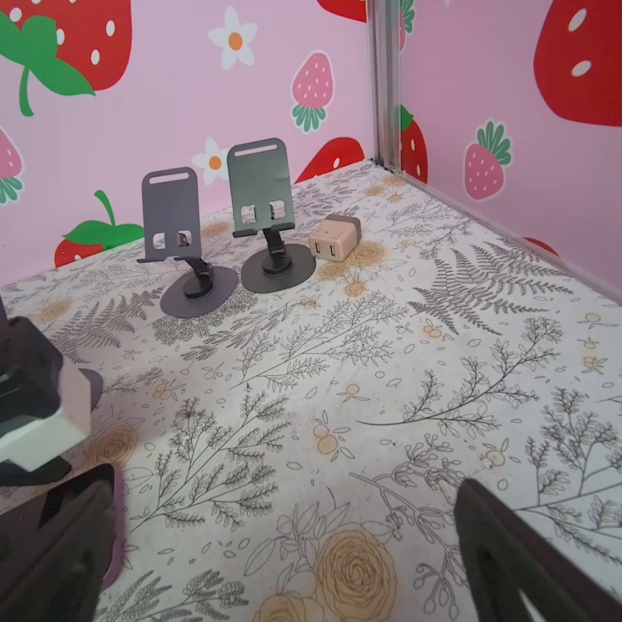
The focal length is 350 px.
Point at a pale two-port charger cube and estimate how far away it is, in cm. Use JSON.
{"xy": [334, 238], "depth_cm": 35.1}
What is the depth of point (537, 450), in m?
0.193
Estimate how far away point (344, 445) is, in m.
0.219
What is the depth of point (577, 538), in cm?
16.2
